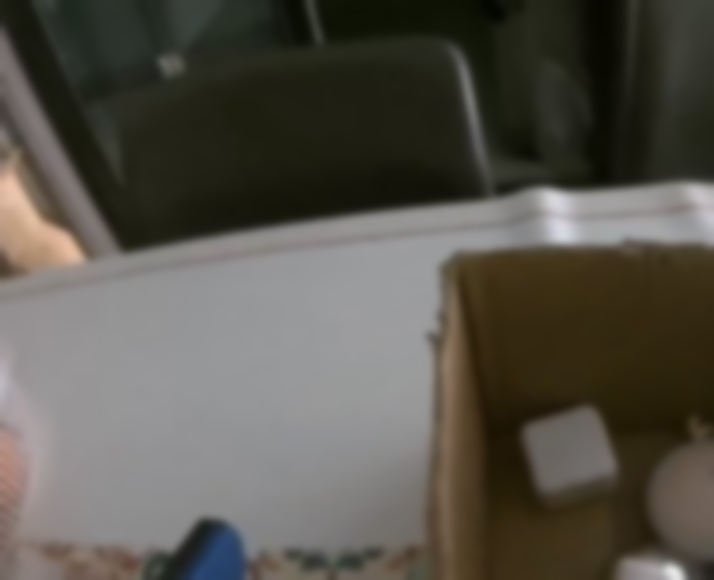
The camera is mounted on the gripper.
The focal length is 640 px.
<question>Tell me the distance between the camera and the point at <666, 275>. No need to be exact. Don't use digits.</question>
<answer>twenty-five centimetres</answer>
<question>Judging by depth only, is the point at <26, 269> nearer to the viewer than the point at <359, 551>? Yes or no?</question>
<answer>no</answer>
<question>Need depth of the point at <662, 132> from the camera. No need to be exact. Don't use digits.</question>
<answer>sixty-three centimetres</answer>
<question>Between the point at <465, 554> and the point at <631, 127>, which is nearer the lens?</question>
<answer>the point at <465, 554></answer>
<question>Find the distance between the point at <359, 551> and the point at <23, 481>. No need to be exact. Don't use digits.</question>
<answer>twenty-seven centimetres</answer>
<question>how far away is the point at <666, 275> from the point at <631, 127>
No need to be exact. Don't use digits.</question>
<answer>forty-seven centimetres</answer>
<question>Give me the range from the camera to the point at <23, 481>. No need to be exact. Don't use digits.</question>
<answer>forty-three centimetres</answer>
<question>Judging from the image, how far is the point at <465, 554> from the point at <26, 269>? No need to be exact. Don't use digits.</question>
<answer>one hundred sixty-seven centimetres</answer>
